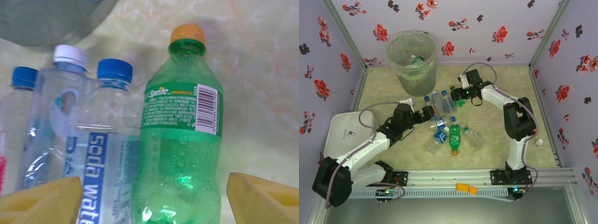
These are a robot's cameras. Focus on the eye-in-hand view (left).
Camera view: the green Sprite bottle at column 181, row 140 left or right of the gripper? The answer is right.
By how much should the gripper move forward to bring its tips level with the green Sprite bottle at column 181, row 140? Estimated 2.5 cm.
